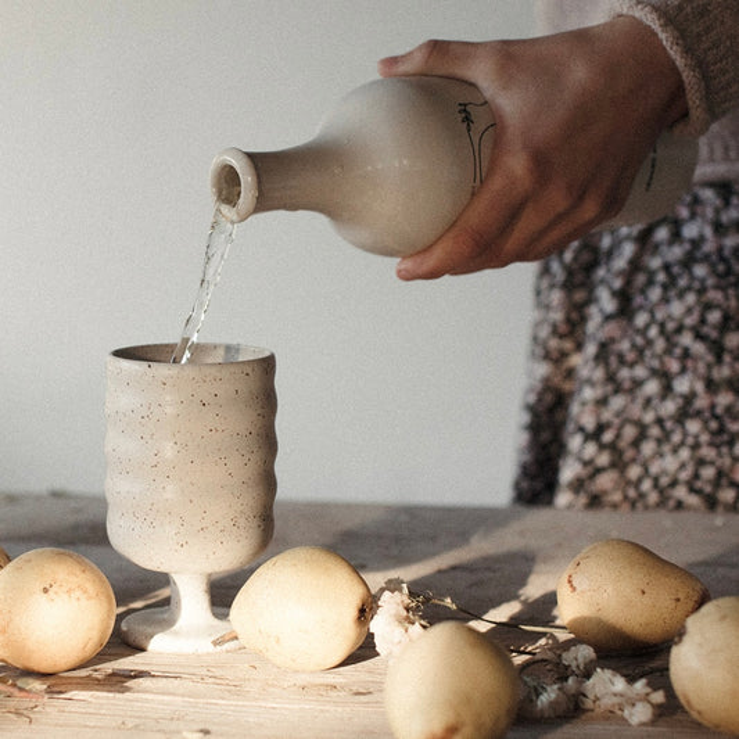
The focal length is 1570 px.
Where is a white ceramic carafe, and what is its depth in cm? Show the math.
Location: (406, 168)
Endpoints: (211, 172), (693, 160)
Apparent size = √((693 - 211)² + (172 - 160)²) = 482 px
Real size ≈ 25.5 cm
Depth = focal length × real size / apparent size = 1570 × 25.5 / 482 = 83.1 cm
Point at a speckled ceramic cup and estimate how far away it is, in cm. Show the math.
Location: (189, 477)
Endpoints: (178, 649), (197, 344)
Apparent size = √((197 - 178)² + (649 - 344)²) = 306 px
Real size ≈ 15.2 cm
Depth = focal length × real size / apparent size = 1570 × 15.2 / 306 = 78.0 cm
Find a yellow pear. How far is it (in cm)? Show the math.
Location: (626, 596)
Endpoints: (558, 594), (706, 599)
Apparent size = √((706 - 558)² + (599 - 594)²) = 148 px
Real size ≈ 7.3 cm
Depth = focal length × real size / apparent size = 1570 × 7.3 / 148 = 77.4 cm
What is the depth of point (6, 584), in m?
0.745
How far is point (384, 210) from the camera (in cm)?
83.3
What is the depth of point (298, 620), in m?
0.743
